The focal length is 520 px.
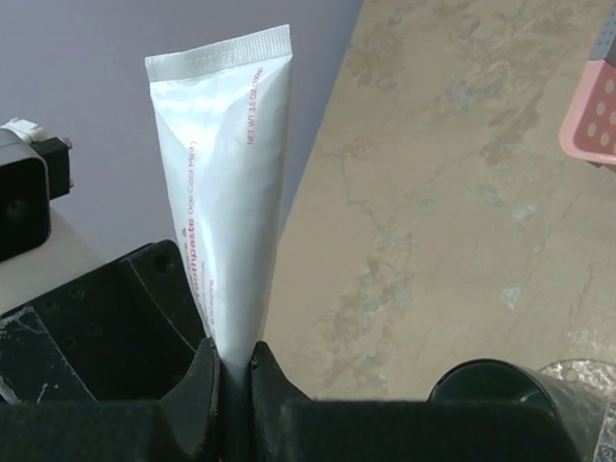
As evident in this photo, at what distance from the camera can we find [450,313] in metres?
0.471

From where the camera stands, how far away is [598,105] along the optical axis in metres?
0.345

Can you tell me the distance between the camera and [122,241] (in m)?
0.617

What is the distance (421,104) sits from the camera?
572mm

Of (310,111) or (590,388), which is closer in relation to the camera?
(590,388)

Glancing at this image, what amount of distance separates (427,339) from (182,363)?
0.339 m

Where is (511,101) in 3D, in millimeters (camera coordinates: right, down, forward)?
(181, -117, 486)

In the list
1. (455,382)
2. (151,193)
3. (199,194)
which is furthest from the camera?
(151,193)

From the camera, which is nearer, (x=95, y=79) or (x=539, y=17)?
(x=539, y=17)

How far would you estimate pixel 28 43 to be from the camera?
1.703ft

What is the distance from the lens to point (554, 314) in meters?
0.404

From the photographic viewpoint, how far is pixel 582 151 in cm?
33.4

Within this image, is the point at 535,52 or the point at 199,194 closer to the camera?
the point at 199,194

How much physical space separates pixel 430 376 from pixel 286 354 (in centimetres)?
20.8

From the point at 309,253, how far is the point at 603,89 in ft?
1.227

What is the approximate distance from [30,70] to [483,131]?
470 mm

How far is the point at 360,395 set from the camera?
0.522 m

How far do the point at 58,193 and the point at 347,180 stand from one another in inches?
18.44

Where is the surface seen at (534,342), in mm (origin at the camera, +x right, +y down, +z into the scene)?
(167, 83, 409)

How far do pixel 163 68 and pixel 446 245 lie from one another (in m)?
0.400

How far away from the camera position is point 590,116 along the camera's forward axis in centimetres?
34.4

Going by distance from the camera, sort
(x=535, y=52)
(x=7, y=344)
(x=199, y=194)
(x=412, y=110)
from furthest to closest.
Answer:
(x=412, y=110) → (x=535, y=52) → (x=7, y=344) → (x=199, y=194)

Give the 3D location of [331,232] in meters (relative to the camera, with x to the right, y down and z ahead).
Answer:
(0.026, 0.002, 0.627)
